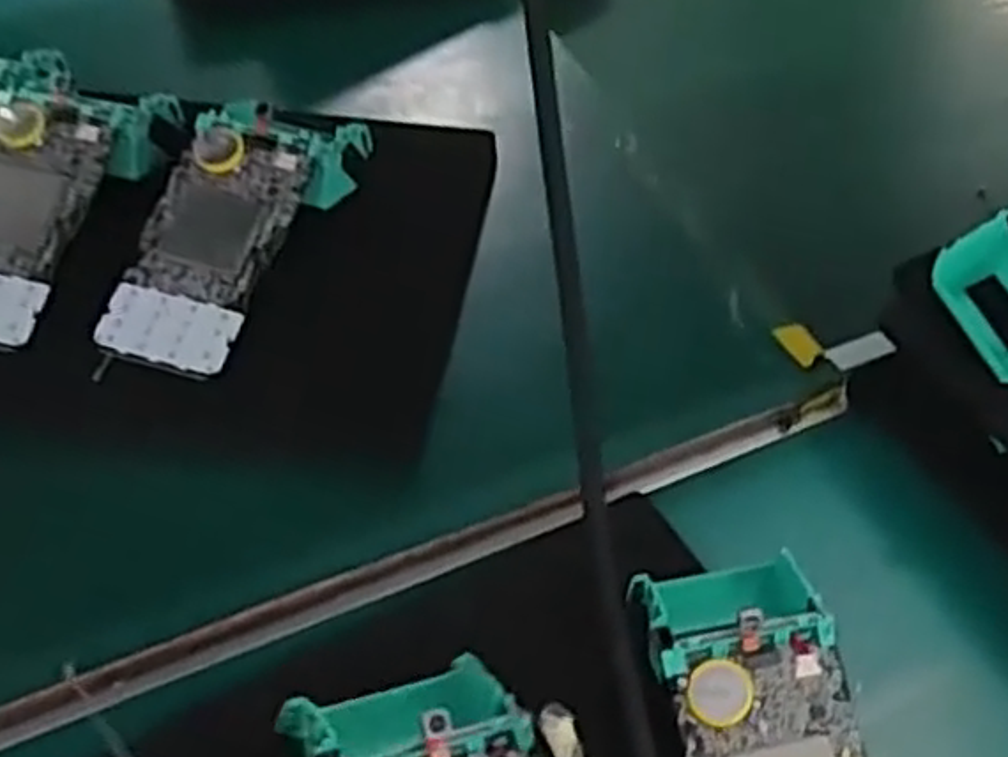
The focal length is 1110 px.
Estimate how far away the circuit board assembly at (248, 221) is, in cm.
55.5
